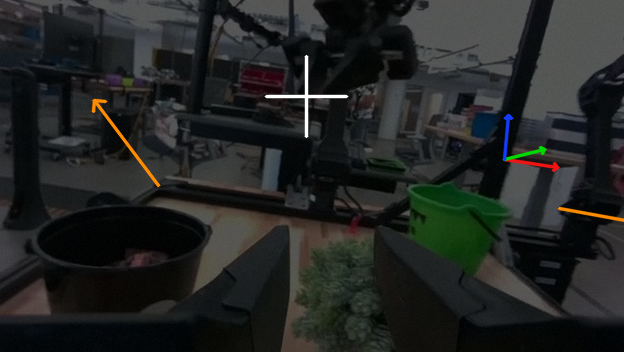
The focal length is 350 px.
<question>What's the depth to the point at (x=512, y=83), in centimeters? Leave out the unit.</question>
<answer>75</answer>
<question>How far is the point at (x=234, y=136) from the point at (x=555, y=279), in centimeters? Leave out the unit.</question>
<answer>95</answer>
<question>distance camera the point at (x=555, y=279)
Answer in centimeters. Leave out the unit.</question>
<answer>83</answer>
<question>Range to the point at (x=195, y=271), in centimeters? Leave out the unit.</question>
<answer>32</answer>
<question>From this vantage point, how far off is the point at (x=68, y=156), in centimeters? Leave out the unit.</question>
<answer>402</answer>
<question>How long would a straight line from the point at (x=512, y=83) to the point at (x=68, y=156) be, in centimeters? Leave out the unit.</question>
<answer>463</answer>
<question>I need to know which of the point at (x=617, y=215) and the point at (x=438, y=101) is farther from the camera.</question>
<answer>point at (x=438, y=101)</answer>
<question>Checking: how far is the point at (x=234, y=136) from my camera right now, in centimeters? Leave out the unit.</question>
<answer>113</answer>
